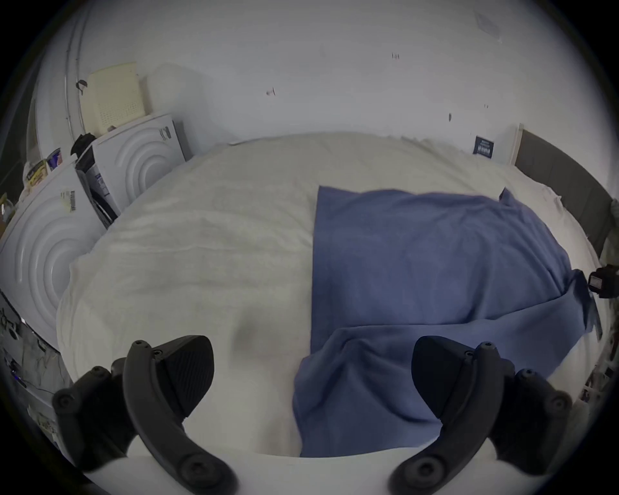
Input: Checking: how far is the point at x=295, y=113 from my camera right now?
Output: 799mm
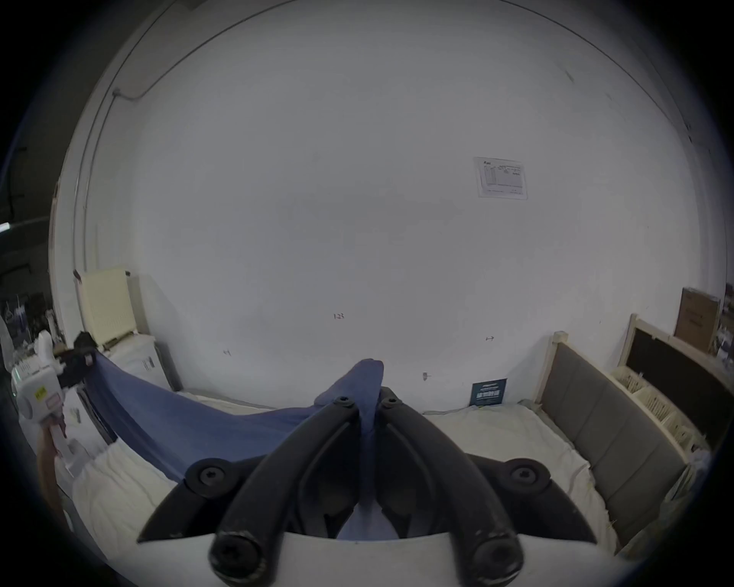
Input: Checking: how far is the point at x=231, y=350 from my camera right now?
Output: 957mm
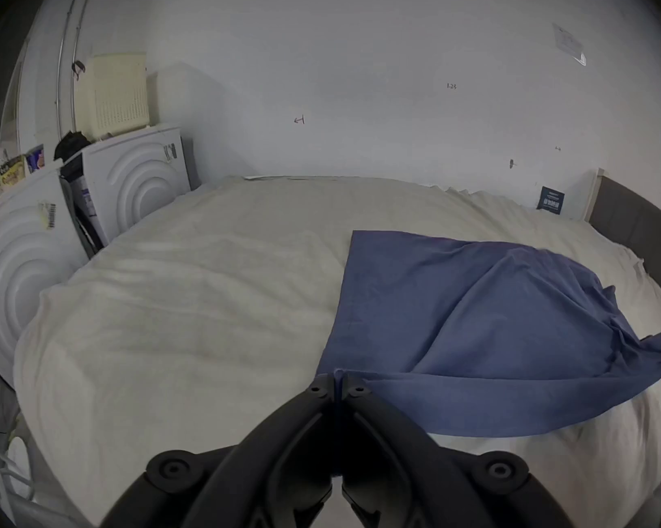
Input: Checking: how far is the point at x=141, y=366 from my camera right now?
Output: 211mm
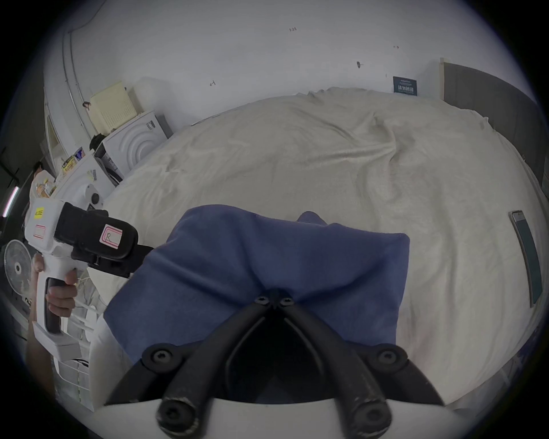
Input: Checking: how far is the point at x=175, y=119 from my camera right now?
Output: 1116mm
